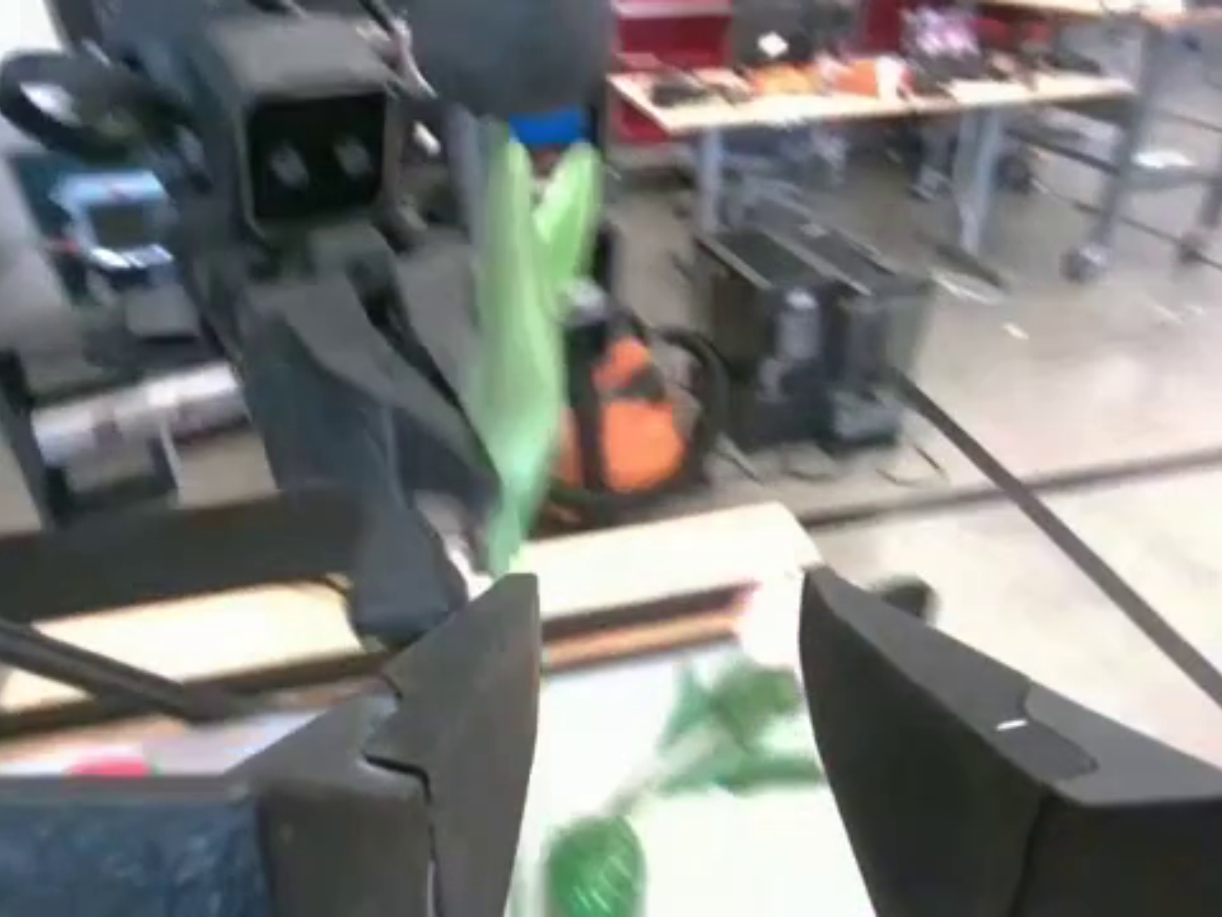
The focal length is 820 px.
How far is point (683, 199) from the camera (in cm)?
409.0
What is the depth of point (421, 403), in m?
0.19
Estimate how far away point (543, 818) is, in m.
0.58
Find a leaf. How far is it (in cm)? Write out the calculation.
Position in the image: (594, 862)
Endpoints: (546, 867), (645, 867)
Apparent span = 645 − 546 = 99 px
True span ≈ 6.3 cm
Depth = focal length × true span / apparent span = 820 × 6.3 / 99 = 52.2 cm
